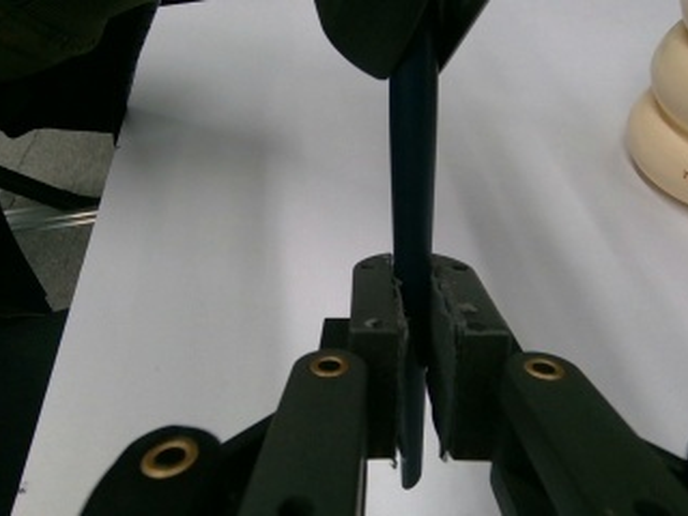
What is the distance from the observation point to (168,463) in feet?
0.182

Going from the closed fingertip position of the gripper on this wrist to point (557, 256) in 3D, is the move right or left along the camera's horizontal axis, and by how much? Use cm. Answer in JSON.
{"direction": "right", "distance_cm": 8.4}

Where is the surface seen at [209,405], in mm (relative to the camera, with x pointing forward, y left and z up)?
(185, 52, -58)

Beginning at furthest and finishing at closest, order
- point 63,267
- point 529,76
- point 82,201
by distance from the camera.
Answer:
point 82,201
point 63,267
point 529,76

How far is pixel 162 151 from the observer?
297 mm

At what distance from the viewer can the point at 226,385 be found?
0.189 metres

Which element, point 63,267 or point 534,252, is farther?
point 63,267

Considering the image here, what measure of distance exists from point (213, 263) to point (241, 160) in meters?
0.079

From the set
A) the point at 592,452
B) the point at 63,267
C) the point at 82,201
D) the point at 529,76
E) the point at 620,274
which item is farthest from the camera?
the point at 82,201

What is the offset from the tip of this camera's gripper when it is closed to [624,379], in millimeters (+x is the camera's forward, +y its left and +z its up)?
(58, -92, -39)

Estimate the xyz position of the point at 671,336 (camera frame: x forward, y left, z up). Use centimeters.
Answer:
(17.8, -12.9, -3.1)

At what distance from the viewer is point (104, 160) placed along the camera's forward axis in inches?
50.41

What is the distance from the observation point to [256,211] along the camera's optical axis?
252 millimetres

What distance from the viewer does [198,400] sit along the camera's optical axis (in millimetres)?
187

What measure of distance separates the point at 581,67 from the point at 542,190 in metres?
0.126

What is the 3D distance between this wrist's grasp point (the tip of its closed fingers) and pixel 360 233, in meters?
0.122

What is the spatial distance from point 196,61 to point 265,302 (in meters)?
0.246

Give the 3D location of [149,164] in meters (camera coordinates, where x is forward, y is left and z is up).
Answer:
(0.290, 0.118, 0.057)

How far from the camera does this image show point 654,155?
0.214 m

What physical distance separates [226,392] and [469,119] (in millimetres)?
207

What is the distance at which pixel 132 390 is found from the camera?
0.634 ft

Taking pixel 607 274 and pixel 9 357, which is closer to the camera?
pixel 607 274

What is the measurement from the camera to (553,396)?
5.9cm

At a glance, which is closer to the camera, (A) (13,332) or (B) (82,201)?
(A) (13,332)

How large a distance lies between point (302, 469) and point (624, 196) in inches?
9.26

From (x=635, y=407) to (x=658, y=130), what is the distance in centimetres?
13.0

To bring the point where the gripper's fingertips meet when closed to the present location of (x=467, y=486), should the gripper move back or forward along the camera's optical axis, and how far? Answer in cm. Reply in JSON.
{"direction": "forward", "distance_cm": 4.2}
